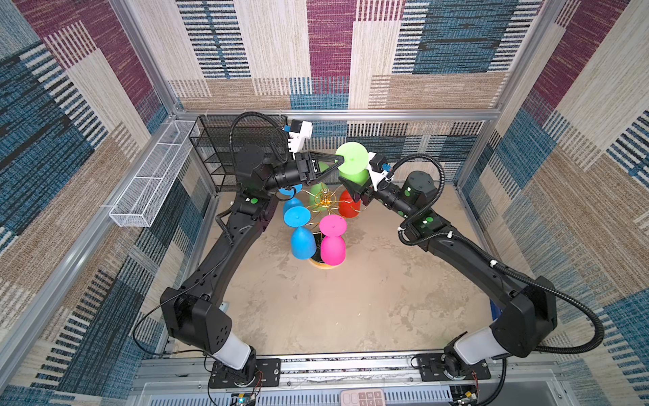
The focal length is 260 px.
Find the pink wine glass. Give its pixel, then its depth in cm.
(333, 226), 71.0 cm
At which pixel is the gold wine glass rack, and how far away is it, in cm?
(323, 205), 77.7 cm
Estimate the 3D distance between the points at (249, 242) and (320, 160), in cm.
24.3
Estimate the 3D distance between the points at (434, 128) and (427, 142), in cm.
6.5
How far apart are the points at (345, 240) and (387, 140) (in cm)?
45.7
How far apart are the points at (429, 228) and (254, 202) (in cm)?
38.4
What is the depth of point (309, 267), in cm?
96.6
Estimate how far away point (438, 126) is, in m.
1.038
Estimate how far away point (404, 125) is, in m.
1.037
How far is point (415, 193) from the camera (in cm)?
54.7
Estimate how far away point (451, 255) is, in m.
0.532
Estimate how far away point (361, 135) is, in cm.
106.8
